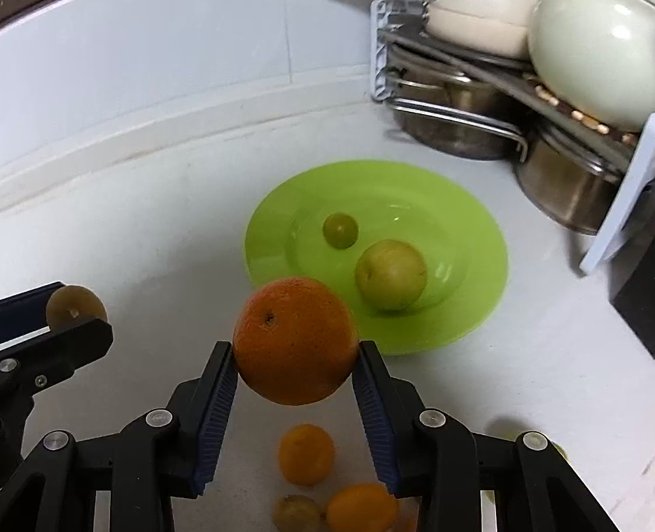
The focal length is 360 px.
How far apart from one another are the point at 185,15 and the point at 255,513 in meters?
0.503

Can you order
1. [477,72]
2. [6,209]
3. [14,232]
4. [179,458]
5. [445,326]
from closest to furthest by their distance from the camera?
[179,458]
[445,326]
[477,72]
[14,232]
[6,209]

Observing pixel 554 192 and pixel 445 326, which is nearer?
pixel 445 326

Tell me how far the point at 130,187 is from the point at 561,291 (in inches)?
18.71

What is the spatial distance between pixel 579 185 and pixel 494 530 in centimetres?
30.9

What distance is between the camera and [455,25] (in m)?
0.315

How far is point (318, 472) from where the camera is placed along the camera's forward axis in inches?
6.63

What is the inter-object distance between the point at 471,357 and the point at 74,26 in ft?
1.769

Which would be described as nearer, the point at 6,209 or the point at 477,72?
the point at 477,72

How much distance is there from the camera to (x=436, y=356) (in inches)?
9.37

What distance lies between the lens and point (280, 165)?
1.307 ft

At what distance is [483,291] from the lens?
0.255 m

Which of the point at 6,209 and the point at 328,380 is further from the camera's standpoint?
the point at 6,209

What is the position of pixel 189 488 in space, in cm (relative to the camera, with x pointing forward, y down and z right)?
(6.1, 4.7, -2.8)

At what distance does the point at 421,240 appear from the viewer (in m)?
0.308

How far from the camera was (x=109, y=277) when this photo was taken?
28.6cm

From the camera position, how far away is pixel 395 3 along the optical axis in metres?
0.390

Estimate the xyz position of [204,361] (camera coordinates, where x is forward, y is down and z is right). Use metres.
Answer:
(0.236, 0.068, -0.085)

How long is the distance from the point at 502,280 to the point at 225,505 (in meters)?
0.247

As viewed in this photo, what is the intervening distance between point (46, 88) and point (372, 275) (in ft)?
1.504

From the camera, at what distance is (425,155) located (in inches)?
16.30

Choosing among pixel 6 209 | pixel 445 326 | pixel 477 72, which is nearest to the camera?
pixel 445 326

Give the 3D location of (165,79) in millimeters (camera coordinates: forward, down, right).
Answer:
(389, -245, -209)
